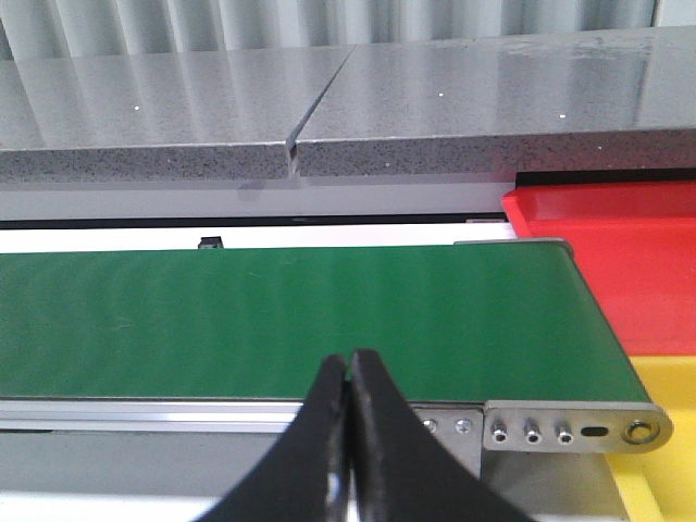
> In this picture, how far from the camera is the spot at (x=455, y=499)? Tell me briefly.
Approximately 6.3 cm.
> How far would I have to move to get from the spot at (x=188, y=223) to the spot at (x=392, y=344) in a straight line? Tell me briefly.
Estimated: 37.8 cm.
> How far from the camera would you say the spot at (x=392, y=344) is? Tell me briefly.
Around 28.5 cm.
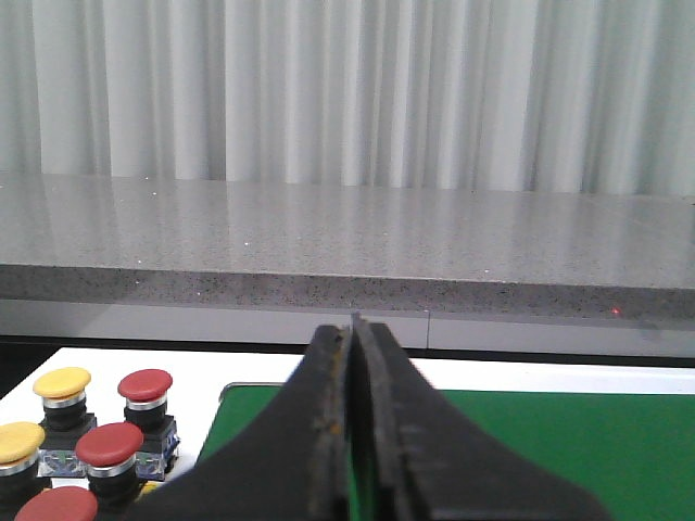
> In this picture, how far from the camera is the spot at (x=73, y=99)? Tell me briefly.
Approximately 117.6 cm.
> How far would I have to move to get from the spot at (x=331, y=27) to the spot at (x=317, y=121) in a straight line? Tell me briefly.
Estimated: 19.3 cm.
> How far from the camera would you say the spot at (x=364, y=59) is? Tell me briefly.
Around 112.2 cm.
